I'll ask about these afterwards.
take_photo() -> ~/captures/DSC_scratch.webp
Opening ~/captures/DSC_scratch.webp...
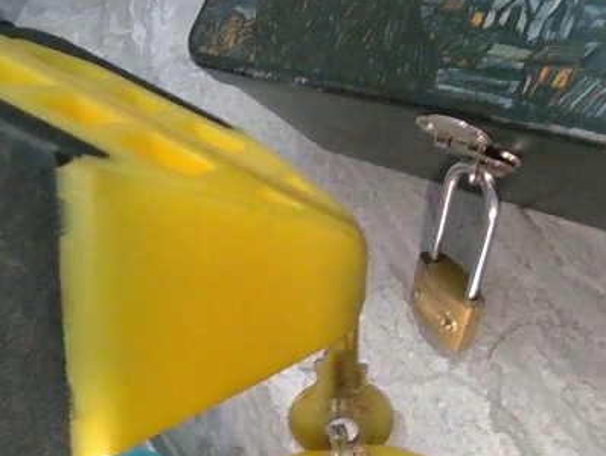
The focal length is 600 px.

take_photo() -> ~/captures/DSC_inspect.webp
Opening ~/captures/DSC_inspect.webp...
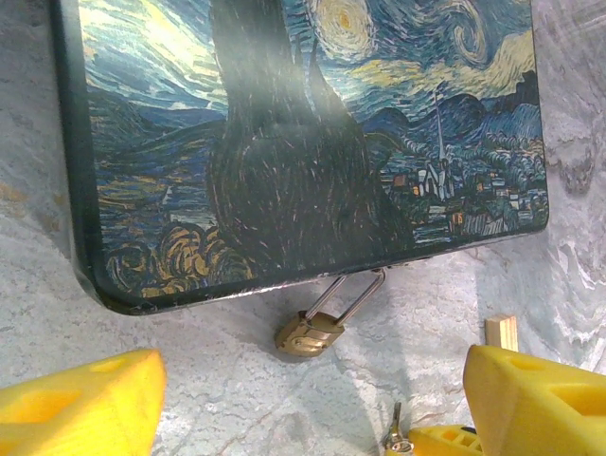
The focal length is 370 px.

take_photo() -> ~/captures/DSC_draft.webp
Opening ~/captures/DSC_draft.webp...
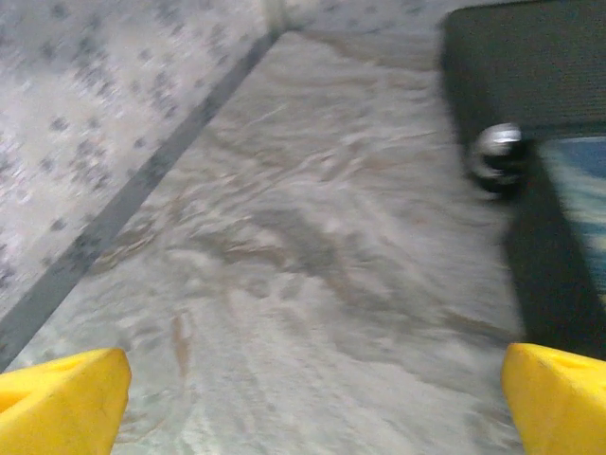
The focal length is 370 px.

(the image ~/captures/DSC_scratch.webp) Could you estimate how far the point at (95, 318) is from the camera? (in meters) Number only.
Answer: 0.062
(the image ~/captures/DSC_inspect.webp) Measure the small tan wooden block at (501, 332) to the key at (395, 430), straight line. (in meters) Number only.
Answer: 0.134
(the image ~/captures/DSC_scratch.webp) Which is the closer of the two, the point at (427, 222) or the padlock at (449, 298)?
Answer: padlock at (449, 298)
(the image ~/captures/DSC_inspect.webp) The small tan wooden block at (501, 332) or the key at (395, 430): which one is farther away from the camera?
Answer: small tan wooden block
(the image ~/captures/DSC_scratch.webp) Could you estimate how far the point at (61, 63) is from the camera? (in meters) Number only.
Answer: 0.095
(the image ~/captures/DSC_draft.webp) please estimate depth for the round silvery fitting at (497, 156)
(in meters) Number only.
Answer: 0.249
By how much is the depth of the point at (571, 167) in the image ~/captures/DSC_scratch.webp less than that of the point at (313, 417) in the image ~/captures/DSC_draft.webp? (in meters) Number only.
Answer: 0.061
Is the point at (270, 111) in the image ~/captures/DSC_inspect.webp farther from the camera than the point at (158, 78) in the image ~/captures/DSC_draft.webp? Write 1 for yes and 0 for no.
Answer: 0
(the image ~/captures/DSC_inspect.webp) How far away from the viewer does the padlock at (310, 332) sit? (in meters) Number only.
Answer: 0.194
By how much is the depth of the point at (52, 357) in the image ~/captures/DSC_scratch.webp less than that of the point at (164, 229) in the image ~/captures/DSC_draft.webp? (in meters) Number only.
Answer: 0.257
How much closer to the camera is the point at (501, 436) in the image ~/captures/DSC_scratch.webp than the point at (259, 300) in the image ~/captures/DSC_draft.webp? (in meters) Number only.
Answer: 0.062
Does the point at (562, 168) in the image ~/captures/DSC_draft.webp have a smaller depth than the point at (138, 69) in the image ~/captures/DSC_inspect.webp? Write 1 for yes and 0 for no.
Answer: 0
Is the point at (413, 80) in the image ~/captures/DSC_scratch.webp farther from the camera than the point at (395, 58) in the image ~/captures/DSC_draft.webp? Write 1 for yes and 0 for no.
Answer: 0
